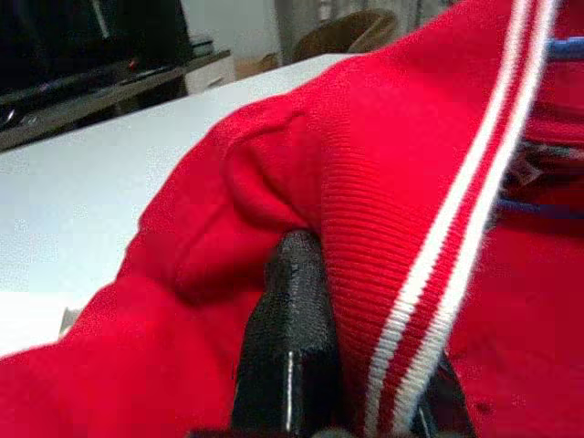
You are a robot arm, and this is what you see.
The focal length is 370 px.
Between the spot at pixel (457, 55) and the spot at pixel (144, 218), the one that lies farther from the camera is the spot at pixel (144, 218).
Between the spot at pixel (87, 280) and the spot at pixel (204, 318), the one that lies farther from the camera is the spot at pixel (87, 280).
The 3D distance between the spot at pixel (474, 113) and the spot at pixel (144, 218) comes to 3.9 in.
